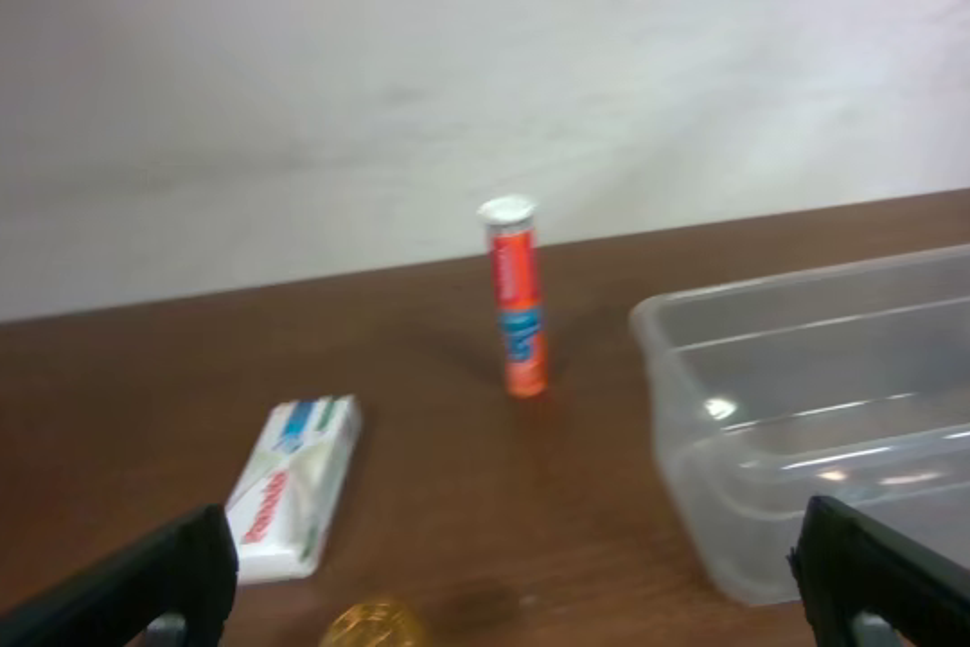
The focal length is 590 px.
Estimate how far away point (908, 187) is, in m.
0.647
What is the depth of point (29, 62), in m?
0.500
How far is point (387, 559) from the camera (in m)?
0.302
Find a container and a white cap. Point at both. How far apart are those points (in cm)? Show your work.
Container: at (848, 387), depth: about 35.5 cm
White cap: at (509, 209), depth: about 34.6 cm
Difference across the image: about 23.3 cm
Depth difference = 35.5 - 34.6 = 0.9 cm
Distance = sqrt(difference across the image^2 + depth difference^2) = sqrt(23.3^2 + 0.9^2) = 23.3 cm
